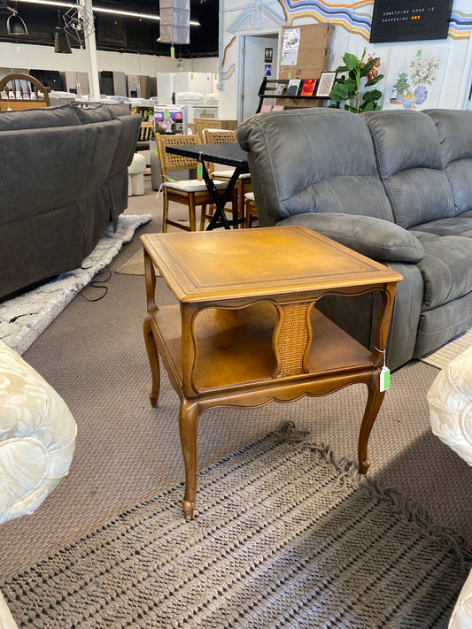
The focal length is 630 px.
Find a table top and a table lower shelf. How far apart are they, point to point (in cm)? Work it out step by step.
Table top: pixel (258, 263), depth ≈ 176.5 cm
Table lower shelf: pixel (249, 348), depth ≈ 183.9 cm
Offset in the image plane ≈ 24.3 cm
Depth offset = 183.9 − 176.5 = 7.4 cm
Distance = √(offset in the image plane² + depth offset²) = √(24.3² + 7.4²) = 25.4 cm
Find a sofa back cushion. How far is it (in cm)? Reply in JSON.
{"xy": [312, 164], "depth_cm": 255.6}
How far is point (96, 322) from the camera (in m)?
2.910
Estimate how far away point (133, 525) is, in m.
1.797
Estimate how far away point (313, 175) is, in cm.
257.4
